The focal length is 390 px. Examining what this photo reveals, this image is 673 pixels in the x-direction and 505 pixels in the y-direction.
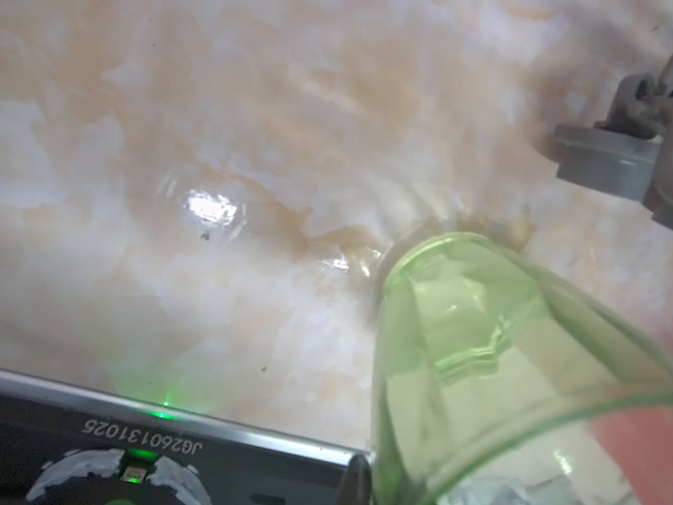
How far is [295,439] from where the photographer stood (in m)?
0.178

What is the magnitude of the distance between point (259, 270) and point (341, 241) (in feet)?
0.102

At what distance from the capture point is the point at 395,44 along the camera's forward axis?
0.386 ft

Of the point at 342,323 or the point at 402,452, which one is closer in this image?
the point at 402,452

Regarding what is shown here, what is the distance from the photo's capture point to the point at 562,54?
0.389 ft

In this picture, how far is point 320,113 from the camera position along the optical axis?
125 mm

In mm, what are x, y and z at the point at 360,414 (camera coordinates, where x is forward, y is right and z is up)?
(174, 12, -69)

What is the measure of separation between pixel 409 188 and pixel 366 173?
16mm

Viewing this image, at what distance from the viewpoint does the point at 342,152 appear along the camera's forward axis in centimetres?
13.0

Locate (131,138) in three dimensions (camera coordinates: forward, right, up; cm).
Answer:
(12.7, -6.2, 3.3)

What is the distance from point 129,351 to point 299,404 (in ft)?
0.227

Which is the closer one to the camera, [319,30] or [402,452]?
[402,452]

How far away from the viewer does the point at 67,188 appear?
13.3cm

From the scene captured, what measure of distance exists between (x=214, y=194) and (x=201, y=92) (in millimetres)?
30

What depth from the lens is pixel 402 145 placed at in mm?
129

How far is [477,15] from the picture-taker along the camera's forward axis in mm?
115

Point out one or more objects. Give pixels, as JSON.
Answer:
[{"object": "lime-green cup", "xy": [531, 378]}]
